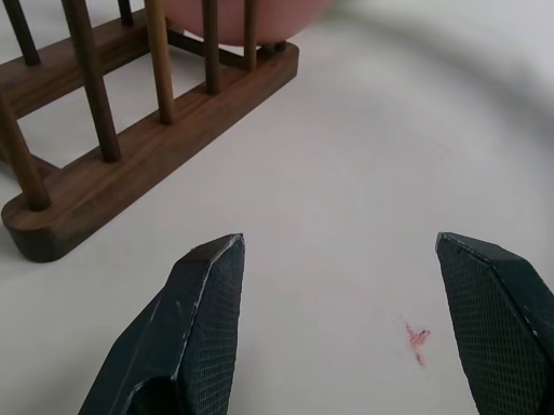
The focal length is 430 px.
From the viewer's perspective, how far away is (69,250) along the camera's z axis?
0.18 metres

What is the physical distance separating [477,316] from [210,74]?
0.633 feet

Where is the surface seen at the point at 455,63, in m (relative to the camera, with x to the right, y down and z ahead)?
(0.142, -0.115, 0.331)

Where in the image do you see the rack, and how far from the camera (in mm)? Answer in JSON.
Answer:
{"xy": [139, 156], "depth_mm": 199}

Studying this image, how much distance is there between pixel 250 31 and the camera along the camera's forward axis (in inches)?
9.64

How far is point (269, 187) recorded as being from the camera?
8.45 inches

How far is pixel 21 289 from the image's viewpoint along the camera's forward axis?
164 mm

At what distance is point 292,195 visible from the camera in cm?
21.1

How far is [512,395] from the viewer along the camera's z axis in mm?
67

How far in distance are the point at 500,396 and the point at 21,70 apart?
27.2cm

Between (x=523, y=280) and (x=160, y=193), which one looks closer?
(x=523, y=280)

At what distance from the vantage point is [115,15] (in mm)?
331

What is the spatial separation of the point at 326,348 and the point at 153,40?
5.73 inches

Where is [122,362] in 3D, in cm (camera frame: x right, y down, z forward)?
(-2.3, 2.3, 6.3)

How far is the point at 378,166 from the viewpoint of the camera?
0.755 ft

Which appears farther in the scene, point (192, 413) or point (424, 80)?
point (424, 80)

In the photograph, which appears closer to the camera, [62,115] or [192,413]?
[192,413]

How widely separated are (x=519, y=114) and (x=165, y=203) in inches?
9.48
